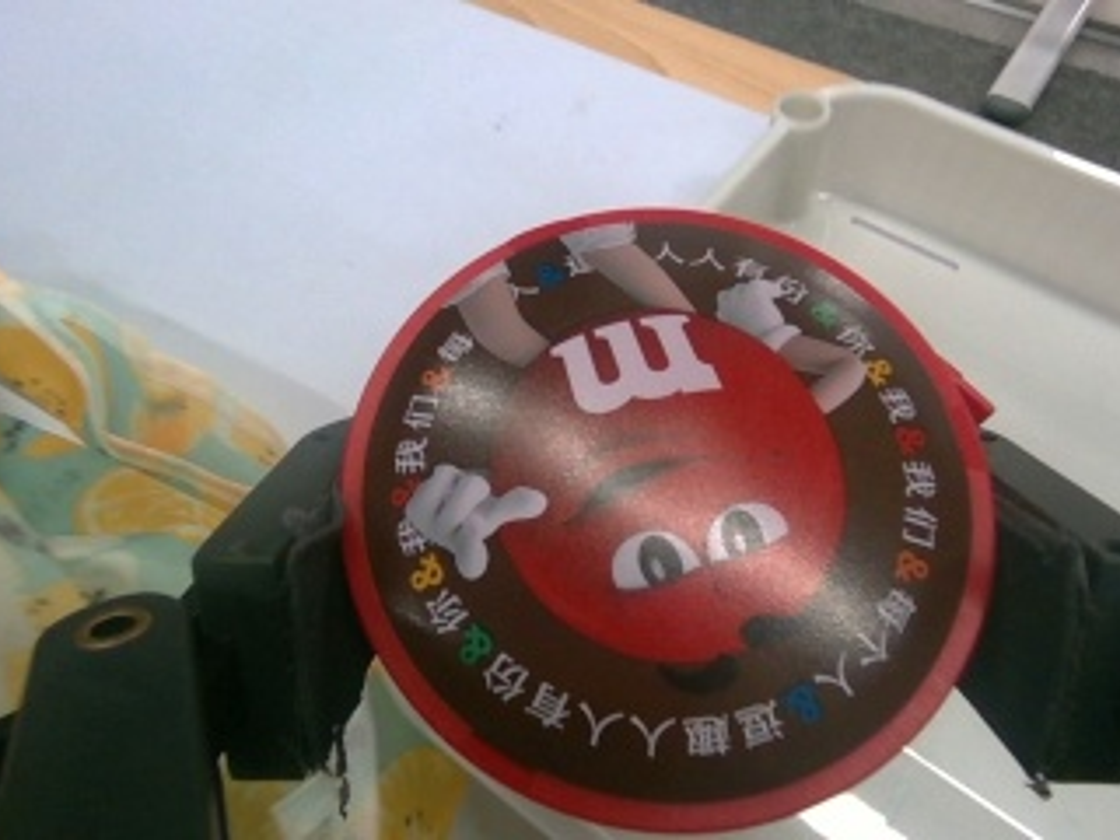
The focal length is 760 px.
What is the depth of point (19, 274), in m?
0.248
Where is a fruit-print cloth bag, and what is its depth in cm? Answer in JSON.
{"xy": [99, 498], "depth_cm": 17.1}
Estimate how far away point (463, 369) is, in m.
0.080
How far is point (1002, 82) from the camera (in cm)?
119.1
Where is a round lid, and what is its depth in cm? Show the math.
Position in the image: (670, 530)
Edges: (351, 521), (988, 521)
Apparent size = 988 - 351 = 637 px
Real size ≈ 6.2 cm
Depth = focal length × real size / apparent size = 760 × 6.2 / 637 = 7.4 cm
